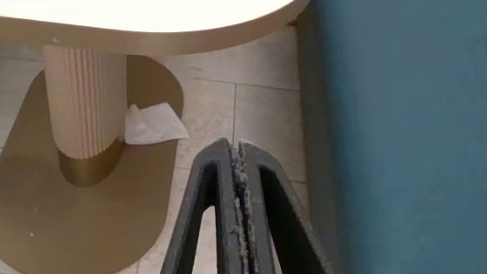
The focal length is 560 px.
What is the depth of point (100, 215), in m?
1.14
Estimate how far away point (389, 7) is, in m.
0.95
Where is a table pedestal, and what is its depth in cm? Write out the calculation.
Pixel: (73, 210)
Edge pixels: (1, 153), (171, 181)
Apparent size = sqrt((171 - 1)^2 + (181 - 153)^2) = 172 px
True size: about 38.2 cm
Depth = focal length * true size / apparent size = 560 * 38.2 / 172 = 124.4 cm
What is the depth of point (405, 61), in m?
0.86
